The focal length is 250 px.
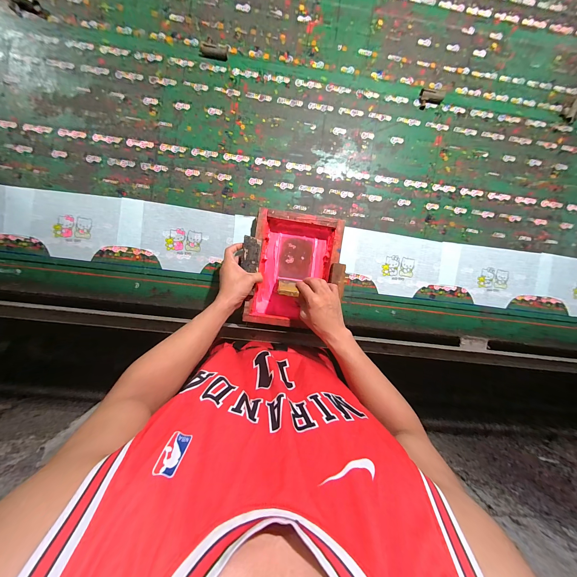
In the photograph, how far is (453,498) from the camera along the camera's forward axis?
251 mm

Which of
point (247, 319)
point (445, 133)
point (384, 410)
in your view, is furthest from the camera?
point (445, 133)

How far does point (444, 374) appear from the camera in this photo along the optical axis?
4.811 ft

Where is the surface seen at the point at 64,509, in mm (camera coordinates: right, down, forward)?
(-157, 155, 172)

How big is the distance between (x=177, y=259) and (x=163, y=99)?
15.04 inches

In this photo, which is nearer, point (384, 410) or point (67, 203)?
point (384, 410)

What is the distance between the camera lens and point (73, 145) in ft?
1.893

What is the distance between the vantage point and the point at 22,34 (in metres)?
0.572

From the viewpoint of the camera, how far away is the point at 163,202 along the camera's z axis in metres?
0.593

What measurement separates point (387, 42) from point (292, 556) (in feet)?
3.120

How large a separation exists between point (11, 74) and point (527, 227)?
4.350ft

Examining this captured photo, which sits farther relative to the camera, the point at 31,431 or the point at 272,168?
the point at 31,431

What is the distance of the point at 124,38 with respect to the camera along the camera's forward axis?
0.585 m

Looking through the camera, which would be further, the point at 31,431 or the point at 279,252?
the point at 31,431

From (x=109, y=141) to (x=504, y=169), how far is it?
0.992 m

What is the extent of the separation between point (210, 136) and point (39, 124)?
1.298ft

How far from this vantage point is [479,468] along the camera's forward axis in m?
0.932

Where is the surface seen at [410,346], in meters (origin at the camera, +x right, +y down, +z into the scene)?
(0.321, 0.152, 0.642)

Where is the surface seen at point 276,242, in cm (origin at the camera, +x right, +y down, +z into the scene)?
(-2.9, -11.4, 60.5)

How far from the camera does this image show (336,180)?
0.616 meters

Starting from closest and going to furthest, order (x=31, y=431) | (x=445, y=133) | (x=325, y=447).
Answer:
(x=325, y=447) < (x=445, y=133) < (x=31, y=431)

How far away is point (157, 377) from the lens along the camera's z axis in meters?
0.395

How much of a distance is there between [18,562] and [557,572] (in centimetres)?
107.4
